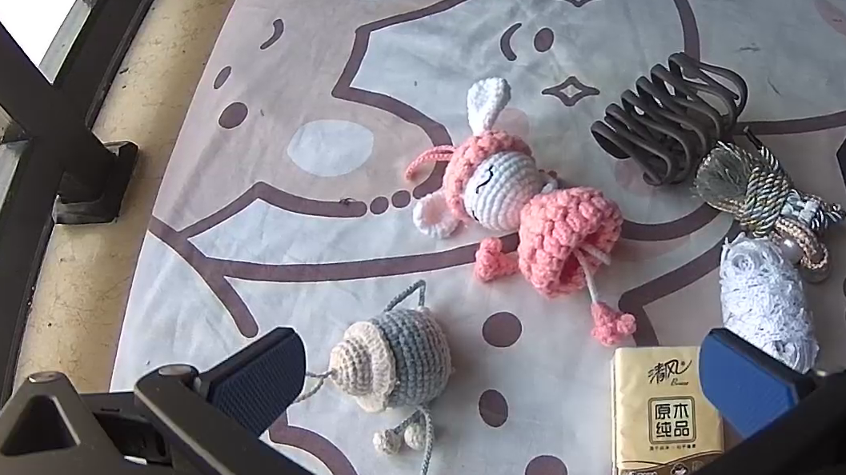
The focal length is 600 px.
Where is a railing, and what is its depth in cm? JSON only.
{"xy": [52, 172], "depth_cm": 37.8}
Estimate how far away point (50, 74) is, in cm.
38.6
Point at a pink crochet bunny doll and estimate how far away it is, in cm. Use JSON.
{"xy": [567, 230], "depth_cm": 28.4}
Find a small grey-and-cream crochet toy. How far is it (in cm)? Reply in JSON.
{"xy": [390, 360], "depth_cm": 26.5}
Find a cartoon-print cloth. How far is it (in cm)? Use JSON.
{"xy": [363, 24], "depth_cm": 45.4}
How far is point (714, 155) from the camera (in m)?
0.32
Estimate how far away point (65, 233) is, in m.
0.44
